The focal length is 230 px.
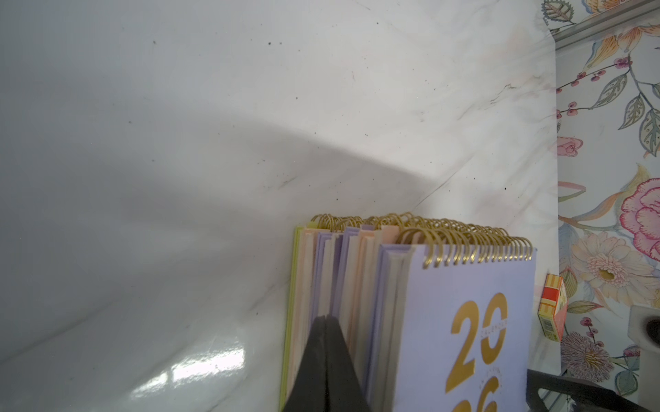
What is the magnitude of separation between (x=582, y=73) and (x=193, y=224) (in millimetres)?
866

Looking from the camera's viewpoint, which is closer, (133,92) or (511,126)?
(133,92)

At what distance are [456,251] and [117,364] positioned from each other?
0.484 feet

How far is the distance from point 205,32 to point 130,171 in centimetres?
7.5

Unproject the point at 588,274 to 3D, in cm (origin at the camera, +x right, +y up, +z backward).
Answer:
(58.4, -15.4, -51.6)

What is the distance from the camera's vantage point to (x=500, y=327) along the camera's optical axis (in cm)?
12.4

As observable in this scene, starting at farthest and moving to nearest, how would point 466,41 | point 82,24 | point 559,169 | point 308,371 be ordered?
1. point 559,169
2. point 466,41
3. point 82,24
4. point 308,371

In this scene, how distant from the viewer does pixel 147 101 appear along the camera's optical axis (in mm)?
104

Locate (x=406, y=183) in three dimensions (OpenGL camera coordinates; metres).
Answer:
(0.072, 0.015, -0.209)

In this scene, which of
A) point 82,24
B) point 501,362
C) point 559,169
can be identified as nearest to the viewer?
point 82,24

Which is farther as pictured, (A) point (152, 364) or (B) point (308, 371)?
(A) point (152, 364)

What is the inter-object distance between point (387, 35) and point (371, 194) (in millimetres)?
133

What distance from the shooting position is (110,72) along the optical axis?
0.318 ft

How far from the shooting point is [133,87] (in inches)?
3.99

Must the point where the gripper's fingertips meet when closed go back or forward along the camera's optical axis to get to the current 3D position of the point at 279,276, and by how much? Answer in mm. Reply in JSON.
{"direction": "forward", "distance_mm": 43}

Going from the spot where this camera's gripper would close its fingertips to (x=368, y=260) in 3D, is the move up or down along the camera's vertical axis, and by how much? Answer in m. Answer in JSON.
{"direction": "up", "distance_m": 0.029}

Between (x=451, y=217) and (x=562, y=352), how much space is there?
58.7 centimetres

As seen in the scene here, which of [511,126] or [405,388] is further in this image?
[511,126]

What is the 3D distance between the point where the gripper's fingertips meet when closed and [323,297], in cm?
1.6

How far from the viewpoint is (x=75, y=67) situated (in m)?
0.091

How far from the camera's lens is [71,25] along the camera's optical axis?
90 millimetres

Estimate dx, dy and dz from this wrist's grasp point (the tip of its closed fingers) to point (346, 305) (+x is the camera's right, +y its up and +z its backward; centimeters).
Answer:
(0.8, 1.1, 0.2)

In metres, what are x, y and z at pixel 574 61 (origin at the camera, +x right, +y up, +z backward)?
(0.613, 0.322, -0.569)

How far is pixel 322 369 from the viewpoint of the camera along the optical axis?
2.68 inches

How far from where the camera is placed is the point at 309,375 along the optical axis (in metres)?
0.066

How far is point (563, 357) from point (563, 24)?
0.738m

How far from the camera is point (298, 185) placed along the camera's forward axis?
14.7 centimetres
